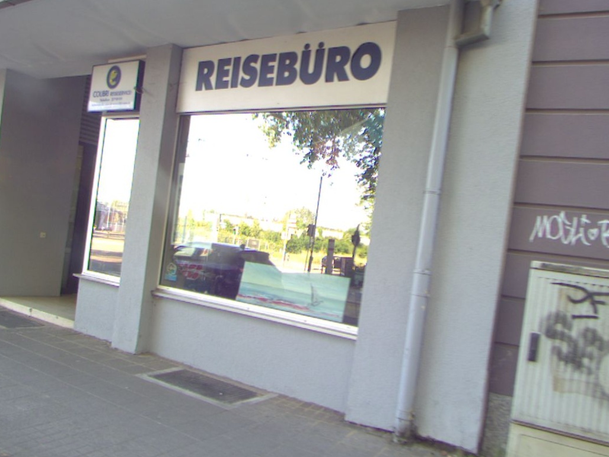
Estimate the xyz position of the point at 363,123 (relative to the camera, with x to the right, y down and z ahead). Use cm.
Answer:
(62, -105, 621)

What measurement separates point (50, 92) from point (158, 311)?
4.32 m

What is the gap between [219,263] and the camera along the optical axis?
9563 millimetres

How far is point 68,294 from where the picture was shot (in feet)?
30.4

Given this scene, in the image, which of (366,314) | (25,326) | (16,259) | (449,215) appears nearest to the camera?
(449,215)

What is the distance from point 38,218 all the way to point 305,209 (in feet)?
13.4

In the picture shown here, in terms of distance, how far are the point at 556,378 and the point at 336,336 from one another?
5.81ft

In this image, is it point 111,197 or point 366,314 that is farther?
point 111,197

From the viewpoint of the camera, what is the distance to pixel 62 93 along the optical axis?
876 centimetres

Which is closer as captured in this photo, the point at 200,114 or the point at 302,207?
the point at 200,114

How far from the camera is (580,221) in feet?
12.8

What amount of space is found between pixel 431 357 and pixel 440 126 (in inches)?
63.0

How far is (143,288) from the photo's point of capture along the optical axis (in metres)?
6.05

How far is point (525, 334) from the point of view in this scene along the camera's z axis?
156 inches

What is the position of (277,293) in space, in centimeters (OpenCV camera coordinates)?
(-26, 59, 548)

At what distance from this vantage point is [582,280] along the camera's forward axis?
11.7ft

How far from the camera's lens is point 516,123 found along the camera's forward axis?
4062 millimetres

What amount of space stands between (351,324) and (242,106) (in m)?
2.26

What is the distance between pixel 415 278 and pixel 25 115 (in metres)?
6.50

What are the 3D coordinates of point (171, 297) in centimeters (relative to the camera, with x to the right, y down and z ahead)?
(-139, 69, 602)

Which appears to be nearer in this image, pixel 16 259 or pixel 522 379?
pixel 522 379

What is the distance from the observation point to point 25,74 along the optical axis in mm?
8226

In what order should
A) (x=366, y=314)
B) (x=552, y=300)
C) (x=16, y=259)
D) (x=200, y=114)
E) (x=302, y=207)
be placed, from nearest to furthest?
(x=552, y=300) < (x=366, y=314) < (x=200, y=114) < (x=16, y=259) < (x=302, y=207)
